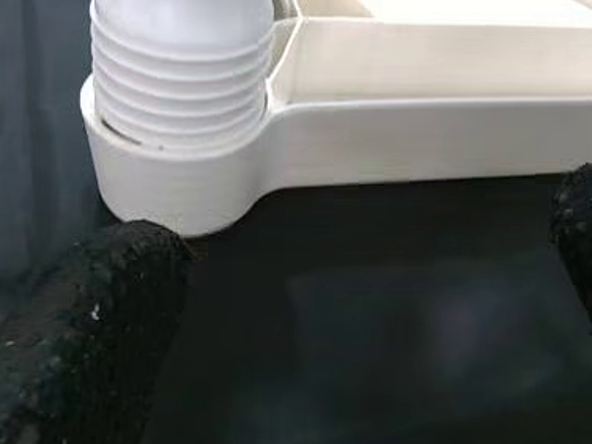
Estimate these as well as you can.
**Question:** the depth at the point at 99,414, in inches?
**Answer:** 2.8 in

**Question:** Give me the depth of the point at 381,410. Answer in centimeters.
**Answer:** 16.2 cm

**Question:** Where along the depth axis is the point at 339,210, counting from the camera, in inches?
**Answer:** 8.0 in

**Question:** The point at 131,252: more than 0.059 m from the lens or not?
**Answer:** yep

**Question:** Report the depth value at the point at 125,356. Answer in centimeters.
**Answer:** 7.7 cm

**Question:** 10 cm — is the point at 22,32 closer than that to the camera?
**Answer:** nope

